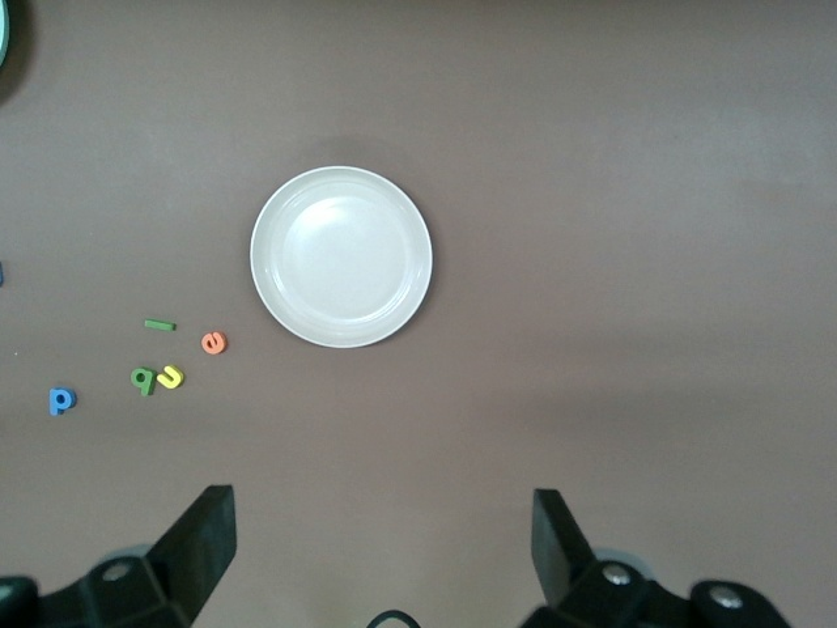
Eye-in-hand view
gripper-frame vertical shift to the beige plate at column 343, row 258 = 8 cm up
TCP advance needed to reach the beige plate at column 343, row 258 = 42 cm
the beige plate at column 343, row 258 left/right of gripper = left
